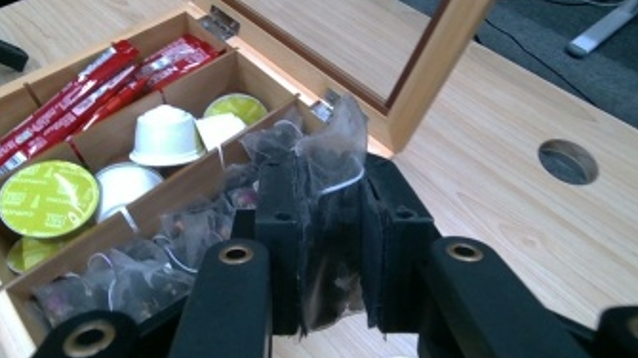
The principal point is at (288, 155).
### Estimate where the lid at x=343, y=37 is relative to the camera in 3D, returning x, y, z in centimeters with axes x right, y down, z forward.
3.8, -8.1, 28.4

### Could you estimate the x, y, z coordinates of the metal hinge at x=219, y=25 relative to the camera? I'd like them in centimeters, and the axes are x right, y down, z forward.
-5.7, -10.7, 34.0

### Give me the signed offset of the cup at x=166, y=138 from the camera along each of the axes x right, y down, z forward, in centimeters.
-8.1, -1.2, 27.5

